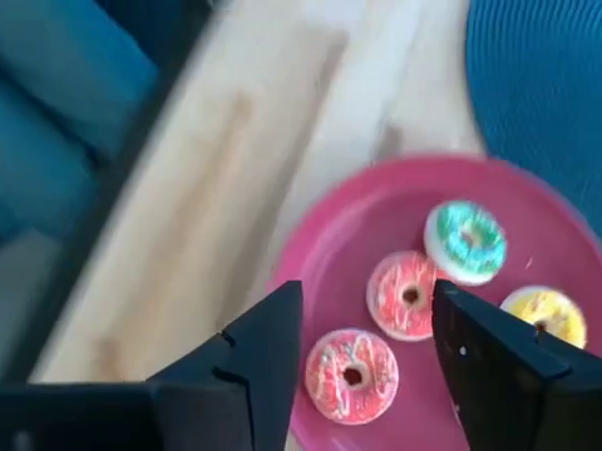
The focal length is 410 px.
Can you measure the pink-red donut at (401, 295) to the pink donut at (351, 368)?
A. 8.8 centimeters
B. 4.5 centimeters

B

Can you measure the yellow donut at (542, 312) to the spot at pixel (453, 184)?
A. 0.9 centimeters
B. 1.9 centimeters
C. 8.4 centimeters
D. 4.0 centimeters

C

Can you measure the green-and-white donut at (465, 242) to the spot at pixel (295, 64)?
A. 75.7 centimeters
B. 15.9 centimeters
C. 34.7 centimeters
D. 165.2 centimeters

B

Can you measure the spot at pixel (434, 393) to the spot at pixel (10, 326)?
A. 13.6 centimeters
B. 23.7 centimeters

B

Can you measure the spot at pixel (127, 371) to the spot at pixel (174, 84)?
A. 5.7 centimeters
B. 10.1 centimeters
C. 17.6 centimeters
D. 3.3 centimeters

C

